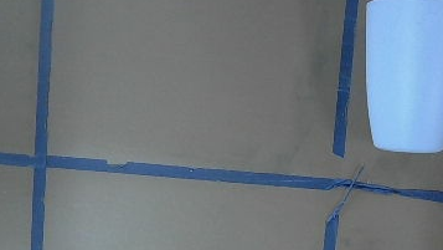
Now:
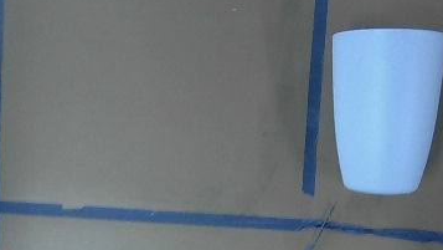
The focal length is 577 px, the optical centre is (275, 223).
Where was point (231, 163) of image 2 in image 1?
[266, 124]
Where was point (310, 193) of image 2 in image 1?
[340, 154]
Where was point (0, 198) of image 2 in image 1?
[48, 152]
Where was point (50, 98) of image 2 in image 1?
[98, 60]
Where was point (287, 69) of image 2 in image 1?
[321, 36]
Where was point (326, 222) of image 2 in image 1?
[355, 181]
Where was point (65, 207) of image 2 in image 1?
[109, 162]
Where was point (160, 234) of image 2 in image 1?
[198, 190]
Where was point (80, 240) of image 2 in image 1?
[123, 194]
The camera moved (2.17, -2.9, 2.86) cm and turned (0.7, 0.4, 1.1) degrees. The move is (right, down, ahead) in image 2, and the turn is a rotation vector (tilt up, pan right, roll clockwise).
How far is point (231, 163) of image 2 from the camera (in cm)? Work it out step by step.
Match in image 1: (266, 124)
Lens distortion: small
With the camera's turn undone = (266, 124) rotated by (-0.7, -0.4, -1.1) degrees = (260, 131)
Disparity in y = 131 - 163 = -32 px
Pixels from centre = 131 - 223 = -92 px
Depth = (focal length · move down - pixels from centre · move ahead) / disparity = (577 · (-2.9) - (-92) · 2.86) / (-32) = (-1673.3 - (-263.12)) / (-32) = -1410.18 / (-32) = 44.1 cm
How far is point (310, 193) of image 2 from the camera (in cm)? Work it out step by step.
Match in image 1: (340, 154)
Lens distortion: small
With the camera's turn undone = (340, 154) rotated by (-0.7, -0.4, -1.1) degrees = (335, 160)
Disparity in y = 160 - 193 = -33 px
Pixels from centre = 160 - 223 = -63 px
Depth = (focal length · move down - pixels from centre · move ahead) / disparity = (577 · (-2.9) - (-63) · 2.86) / (-33) = (-1673.3 - (-180.18)) / (-33) = -1493.12 / (-33) = 45.2 cm
